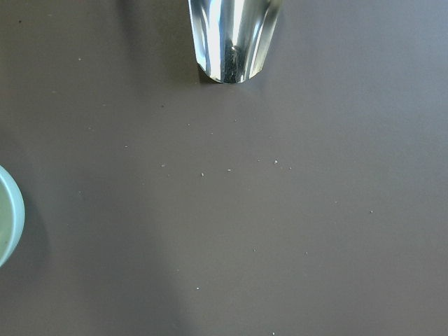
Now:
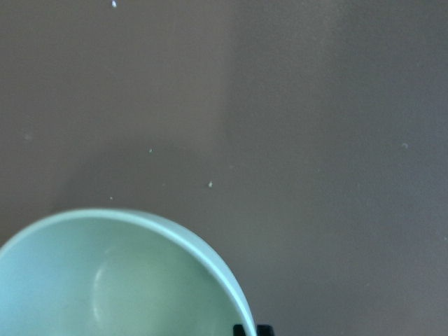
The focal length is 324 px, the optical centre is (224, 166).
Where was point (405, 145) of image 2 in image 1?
[53, 91]
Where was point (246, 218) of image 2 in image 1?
out of view
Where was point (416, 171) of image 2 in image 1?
[63, 101]
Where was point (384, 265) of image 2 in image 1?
[68, 151]
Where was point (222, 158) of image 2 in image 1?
out of view
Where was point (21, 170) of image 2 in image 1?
out of view
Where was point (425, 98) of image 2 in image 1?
[53, 67]
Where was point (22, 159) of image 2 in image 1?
out of view
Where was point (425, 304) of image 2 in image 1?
[93, 161]
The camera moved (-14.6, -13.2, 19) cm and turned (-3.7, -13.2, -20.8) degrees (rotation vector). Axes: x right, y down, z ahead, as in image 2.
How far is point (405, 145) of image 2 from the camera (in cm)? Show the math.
Same point in image 1: (53, 91)
Lens distortion: small
Without the rotation = (53, 91) rotated by (3.7, 13.2, 20.8) degrees = (173, 35)
Shift in x = 173 - 405 = -232 px
Pixels from centre = 173 - 224 = -51 px
Depth = (focal length × move right - pixels from centre × move ahead) / shift = (324 × (-14.6) - (-51) × 19) / (-232) = (-4730.4 - (-969)) / (-232) = -3761.4 / (-232) = 16.2 cm
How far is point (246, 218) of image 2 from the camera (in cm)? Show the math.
Same point in image 1: out of view, so can't triangulate
Depth by eye ≈ 17.9 cm
